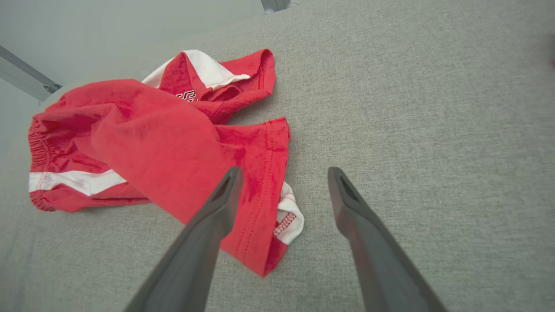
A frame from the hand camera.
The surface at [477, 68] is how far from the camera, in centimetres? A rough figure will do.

16

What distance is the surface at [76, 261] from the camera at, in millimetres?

199

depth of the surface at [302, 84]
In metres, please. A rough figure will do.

0.21

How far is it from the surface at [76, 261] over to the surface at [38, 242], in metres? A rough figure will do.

0.08

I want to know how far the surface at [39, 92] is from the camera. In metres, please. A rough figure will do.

0.85

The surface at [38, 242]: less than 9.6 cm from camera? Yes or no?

No.

